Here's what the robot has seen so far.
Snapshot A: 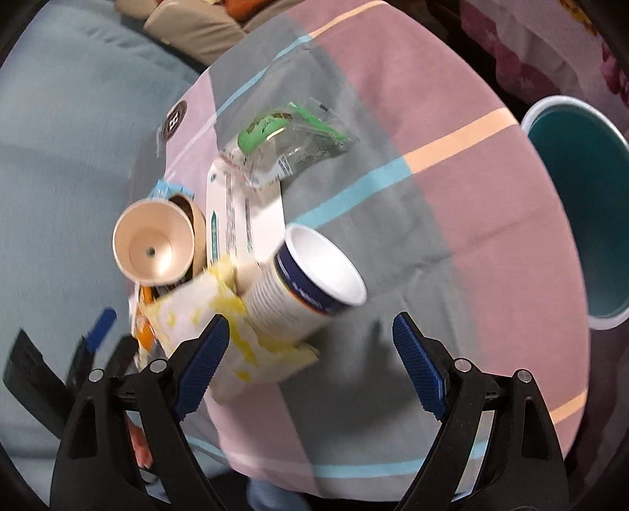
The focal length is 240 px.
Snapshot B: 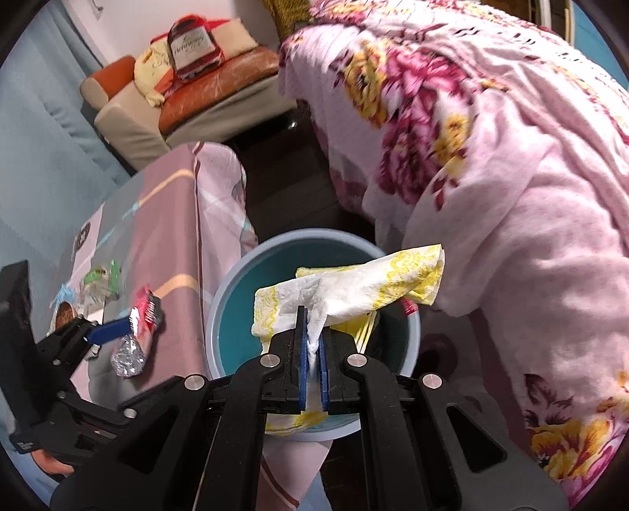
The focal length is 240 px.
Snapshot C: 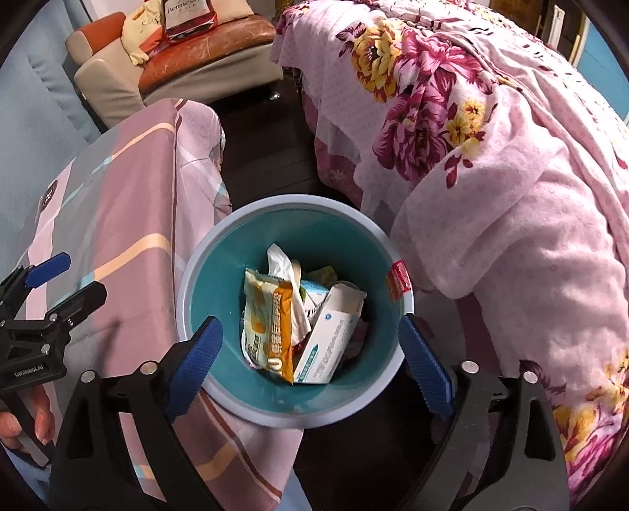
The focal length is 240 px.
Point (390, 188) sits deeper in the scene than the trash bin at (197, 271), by 1.5 inches.
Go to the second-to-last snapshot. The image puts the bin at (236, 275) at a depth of 11.3 inches.
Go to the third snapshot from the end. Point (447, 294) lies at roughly 4.9 inches from the camera.
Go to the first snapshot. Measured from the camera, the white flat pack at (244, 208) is 7.0 inches away.
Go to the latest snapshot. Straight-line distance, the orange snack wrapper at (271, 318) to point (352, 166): 13.4 inches.
